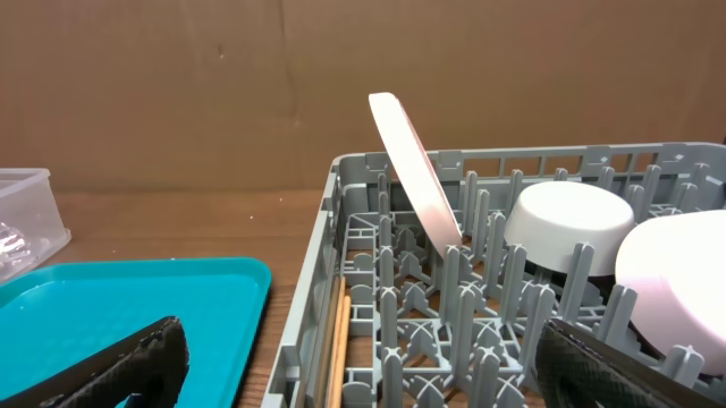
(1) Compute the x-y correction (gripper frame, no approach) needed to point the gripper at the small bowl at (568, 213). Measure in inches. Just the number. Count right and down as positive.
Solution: 7.5, 3.0
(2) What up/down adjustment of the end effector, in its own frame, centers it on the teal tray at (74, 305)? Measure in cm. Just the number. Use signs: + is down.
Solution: 19.0
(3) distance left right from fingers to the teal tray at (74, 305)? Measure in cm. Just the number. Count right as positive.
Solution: -30.7
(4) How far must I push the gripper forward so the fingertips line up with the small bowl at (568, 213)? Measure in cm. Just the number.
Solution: 23.1
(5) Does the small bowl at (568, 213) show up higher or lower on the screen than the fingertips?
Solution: higher
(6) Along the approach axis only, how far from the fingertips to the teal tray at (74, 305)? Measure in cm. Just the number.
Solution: 23.4
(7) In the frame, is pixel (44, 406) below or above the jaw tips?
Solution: below
